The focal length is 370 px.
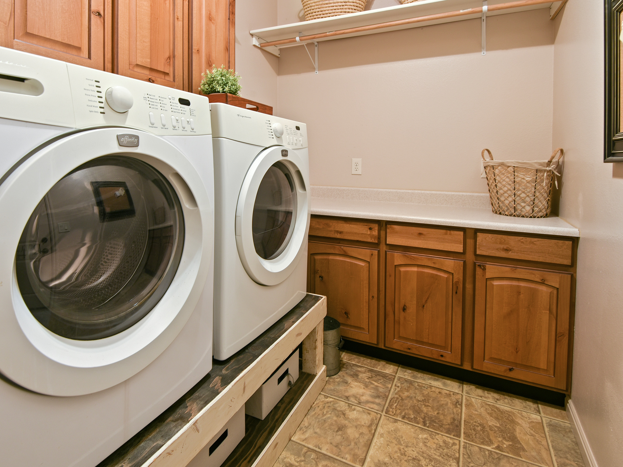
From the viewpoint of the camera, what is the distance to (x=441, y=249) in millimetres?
1816

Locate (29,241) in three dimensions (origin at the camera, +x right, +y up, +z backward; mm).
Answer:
(-502, -15, -651)

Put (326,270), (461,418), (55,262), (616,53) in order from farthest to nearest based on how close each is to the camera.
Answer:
(326,270), (461,418), (616,53), (55,262)

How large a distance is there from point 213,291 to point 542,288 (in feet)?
4.61

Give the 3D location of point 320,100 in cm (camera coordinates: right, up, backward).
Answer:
(6, 94, -264)

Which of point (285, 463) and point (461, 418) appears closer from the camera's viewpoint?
point (285, 463)

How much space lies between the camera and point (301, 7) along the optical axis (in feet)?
8.52

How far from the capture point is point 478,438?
4.92ft

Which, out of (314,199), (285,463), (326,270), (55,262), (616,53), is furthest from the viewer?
(314,199)

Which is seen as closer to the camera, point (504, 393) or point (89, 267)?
point (89, 267)

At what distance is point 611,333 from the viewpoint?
46.6 inches

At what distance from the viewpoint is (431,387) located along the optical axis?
1.85 metres

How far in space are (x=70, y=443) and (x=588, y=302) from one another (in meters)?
1.68

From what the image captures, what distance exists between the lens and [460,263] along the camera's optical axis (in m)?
1.79

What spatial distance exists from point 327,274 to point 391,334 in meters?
0.47

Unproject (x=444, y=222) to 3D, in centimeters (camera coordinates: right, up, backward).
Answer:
(63, 5, -177)

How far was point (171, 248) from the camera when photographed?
96cm

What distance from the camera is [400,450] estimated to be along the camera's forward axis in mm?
1437

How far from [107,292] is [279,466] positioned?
942mm

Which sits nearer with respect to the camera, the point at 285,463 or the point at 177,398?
the point at 177,398

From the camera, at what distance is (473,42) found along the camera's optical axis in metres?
2.18

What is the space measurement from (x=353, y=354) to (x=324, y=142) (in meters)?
1.45

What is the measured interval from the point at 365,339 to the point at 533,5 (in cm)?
194
